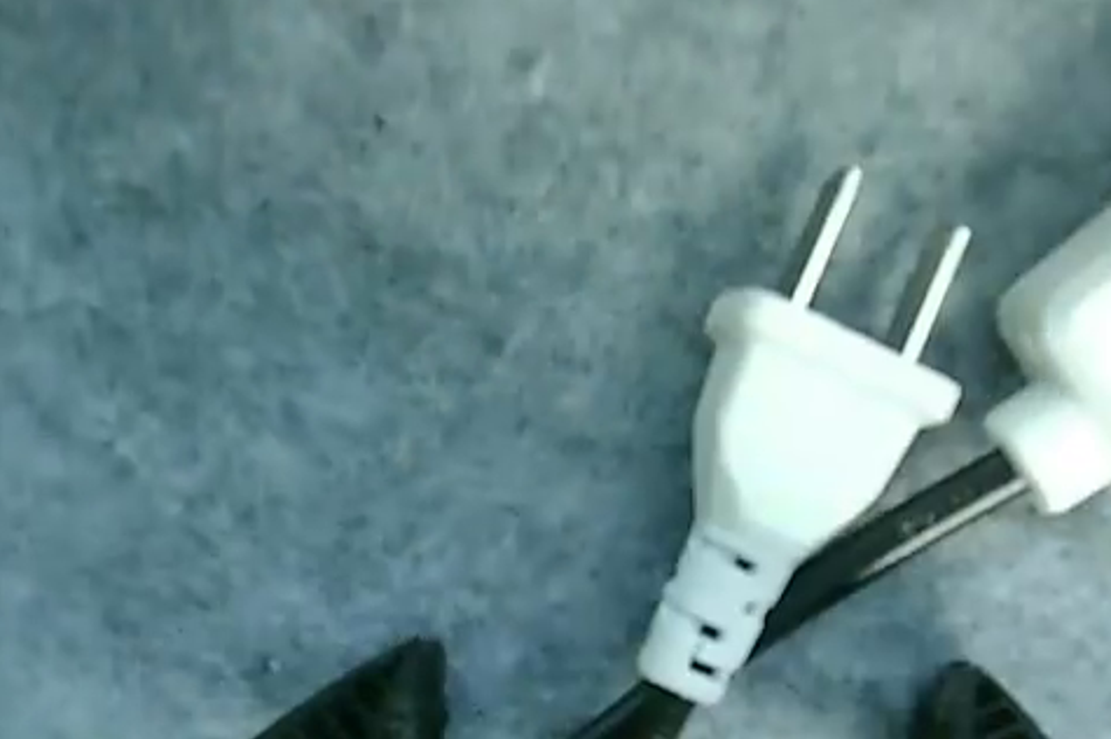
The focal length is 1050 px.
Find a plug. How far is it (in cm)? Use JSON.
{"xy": [810, 417], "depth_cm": 10.2}
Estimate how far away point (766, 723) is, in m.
0.120
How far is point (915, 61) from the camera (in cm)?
11.1
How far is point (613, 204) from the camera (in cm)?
11.3
